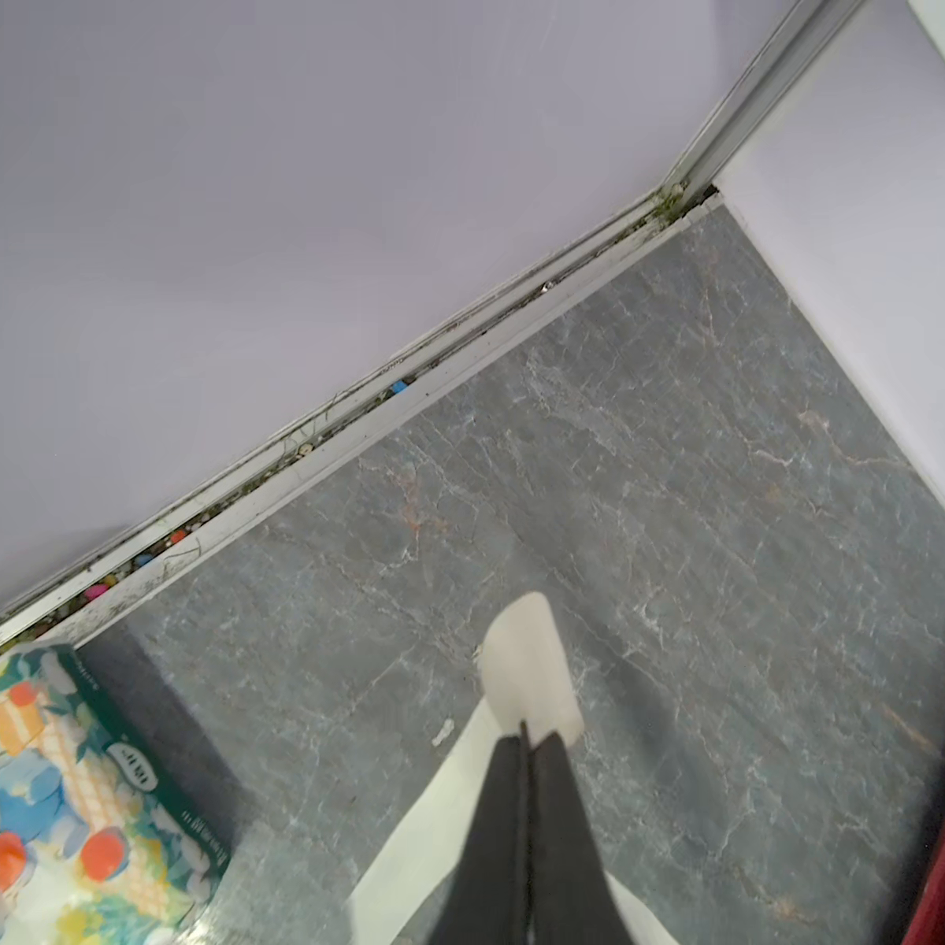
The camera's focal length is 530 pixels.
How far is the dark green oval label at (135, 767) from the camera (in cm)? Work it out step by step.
Physical span: about 2.9 cm
Edge pixels: (116, 742), (153, 790)
Span in pixels = sqrt((153 - 116)^2 + (790 - 742)^2) = 61 px
Depth = focal length * physical span / span in pixels = 530 * 2.9 / 61 = 25.2 cm
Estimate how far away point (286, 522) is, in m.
0.334
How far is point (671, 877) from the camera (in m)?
0.355
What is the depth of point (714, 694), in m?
0.396
